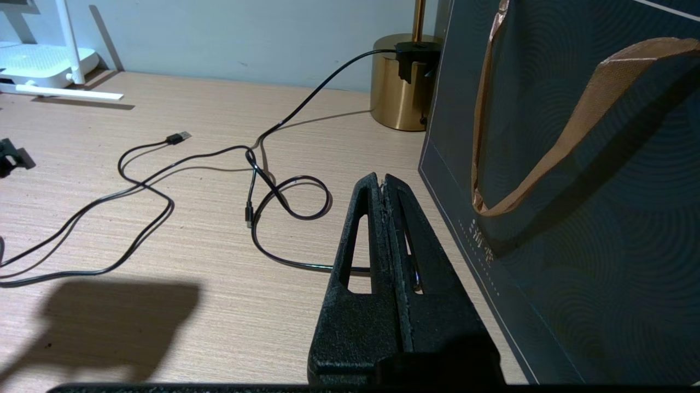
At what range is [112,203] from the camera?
41.0 centimetres

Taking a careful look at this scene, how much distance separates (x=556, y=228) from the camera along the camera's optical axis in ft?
0.77

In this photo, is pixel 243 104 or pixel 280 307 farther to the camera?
pixel 243 104

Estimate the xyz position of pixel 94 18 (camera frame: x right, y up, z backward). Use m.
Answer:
(-0.440, 0.307, -0.603)

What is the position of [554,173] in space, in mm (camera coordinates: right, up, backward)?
(131, 16, -228)

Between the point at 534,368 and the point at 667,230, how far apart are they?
0.542 feet

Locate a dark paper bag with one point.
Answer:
(574, 163)

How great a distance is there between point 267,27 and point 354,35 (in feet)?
0.46

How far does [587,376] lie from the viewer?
223 millimetres

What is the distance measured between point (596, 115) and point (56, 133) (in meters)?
0.64

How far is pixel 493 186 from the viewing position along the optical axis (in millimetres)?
300

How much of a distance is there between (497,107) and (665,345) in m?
0.18

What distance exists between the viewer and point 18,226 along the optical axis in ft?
1.25

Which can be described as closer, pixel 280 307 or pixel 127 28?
pixel 280 307

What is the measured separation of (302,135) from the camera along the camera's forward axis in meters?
0.53

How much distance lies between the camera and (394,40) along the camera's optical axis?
1.742 ft

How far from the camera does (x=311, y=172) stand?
1.536ft

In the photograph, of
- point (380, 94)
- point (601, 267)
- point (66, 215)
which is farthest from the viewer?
point (380, 94)
